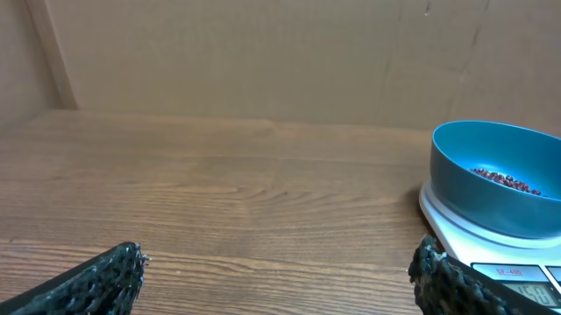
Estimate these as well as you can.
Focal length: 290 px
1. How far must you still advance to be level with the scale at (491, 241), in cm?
Around 15.5 centimetres
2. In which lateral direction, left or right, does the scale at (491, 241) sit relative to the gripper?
Right
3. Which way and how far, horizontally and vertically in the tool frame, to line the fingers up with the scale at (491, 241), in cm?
21.8 centimetres to the right / 13.4 centimetres down
